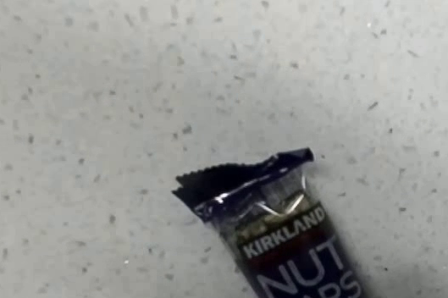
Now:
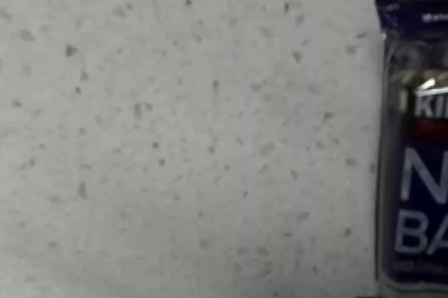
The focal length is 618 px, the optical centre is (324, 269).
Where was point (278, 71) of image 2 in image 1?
[160, 291]
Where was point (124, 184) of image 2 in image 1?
out of view
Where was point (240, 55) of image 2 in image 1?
[130, 290]
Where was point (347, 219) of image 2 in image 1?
out of view
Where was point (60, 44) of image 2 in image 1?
out of view
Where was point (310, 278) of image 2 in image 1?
out of view
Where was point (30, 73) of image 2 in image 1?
out of view
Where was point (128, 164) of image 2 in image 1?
out of view
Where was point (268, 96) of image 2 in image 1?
out of view
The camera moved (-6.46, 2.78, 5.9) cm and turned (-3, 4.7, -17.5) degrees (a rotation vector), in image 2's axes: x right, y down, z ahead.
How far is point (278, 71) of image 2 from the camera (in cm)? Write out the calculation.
In image 1: (160, 291)
Lens distortion: small
Without the rotation = (160, 291) rotated by (3, -4.7, 17.5) degrees = (111, 200)
Parallax in x = 111 - 278 = -167 px
Pixels from centre = 111 - 324 = -213 px
Depth = (focal length · move right - pixels from centre · move ahead) / parallax = (618 · (-6.46) - (-213) · 5.9) / (-167) = (-3992.28 - (-1256.7)) / (-167) = -2735.58 / (-167) = 16.4 cm
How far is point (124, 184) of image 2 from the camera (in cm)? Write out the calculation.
In image 1: out of view, so can't triangulate
Depth ≈ 17.4 cm
